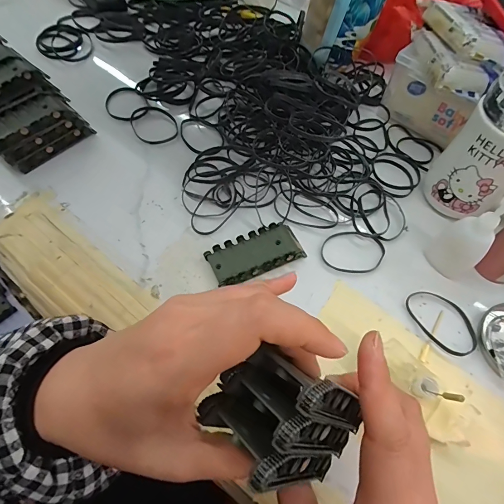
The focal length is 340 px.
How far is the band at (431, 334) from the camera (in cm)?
32.1
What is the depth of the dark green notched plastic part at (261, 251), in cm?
34.1
